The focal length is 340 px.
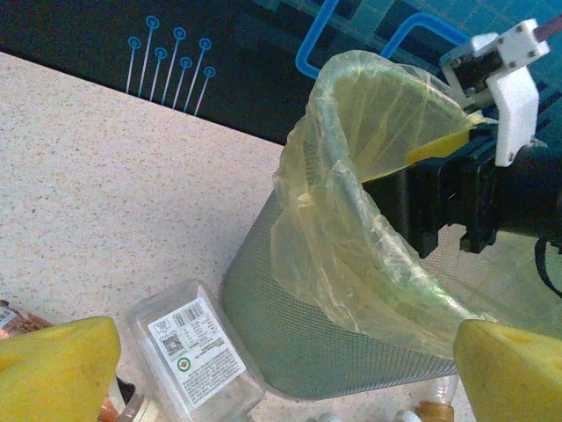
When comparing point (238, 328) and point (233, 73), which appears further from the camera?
point (233, 73)

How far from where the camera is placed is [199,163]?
0.523 m

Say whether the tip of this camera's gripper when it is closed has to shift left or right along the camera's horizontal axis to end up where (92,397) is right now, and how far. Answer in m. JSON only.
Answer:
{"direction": "left", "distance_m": 0.047}

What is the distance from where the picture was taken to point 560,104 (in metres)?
0.599

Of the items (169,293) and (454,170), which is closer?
(454,170)

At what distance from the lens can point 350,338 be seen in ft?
0.768

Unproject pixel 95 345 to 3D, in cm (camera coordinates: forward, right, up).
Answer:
(8.3, -4.5, -3.3)

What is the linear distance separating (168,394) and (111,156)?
314 millimetres

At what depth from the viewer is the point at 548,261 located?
292 mm

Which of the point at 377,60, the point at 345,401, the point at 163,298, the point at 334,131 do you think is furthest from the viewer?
the point at 345,401

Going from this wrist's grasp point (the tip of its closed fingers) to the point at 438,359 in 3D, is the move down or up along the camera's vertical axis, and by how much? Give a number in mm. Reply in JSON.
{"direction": "down", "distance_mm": 60}

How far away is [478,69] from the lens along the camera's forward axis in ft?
0.638

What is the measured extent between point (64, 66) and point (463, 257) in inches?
23.61

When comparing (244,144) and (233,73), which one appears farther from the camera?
(244,144)

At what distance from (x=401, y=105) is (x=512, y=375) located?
1.003ft

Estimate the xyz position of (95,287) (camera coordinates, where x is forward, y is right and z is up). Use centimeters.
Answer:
(35.8, -19.6, -8.1)

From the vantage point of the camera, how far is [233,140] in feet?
1.925

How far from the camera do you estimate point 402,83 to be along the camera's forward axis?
318 millimetres

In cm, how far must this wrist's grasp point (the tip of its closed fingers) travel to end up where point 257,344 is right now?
25.5

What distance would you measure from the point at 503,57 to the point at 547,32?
0.76 inches

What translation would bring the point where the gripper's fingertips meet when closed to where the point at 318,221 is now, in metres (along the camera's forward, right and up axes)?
(0.101, 0.020, 0.028)

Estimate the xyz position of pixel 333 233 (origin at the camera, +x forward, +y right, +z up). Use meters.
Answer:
(0.186, 0.028, -0.012)

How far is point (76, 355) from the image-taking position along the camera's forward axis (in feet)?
0.249

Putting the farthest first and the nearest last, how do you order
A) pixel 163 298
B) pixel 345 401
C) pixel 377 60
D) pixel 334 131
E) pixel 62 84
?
1. pixel 62 84
2. pixel 345 401
3. pixel 163 298
4. pixel 377 60
5. pixel 334 131

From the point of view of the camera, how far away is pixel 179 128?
545 mm

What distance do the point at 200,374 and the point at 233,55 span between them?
42.7 cm

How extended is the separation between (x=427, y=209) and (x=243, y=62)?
16.00 inches
